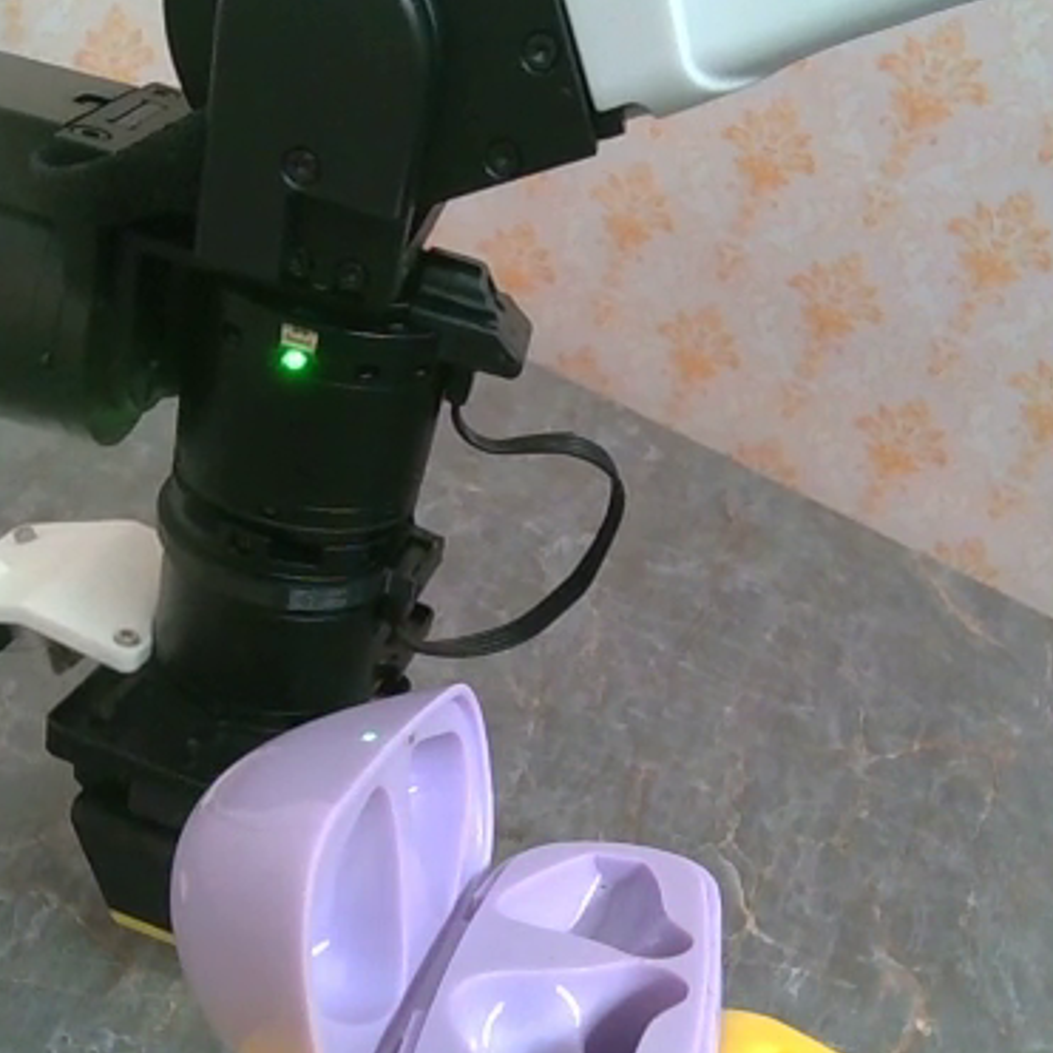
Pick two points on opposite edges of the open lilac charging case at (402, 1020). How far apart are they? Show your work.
Real size ≈ 3.4 cm
Edges: (211, 1020), (719, 1020)
Size in the image = 719 - 211 = 508 px
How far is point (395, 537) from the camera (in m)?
0.260
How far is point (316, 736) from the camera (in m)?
0.080
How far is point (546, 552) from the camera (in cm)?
55.0
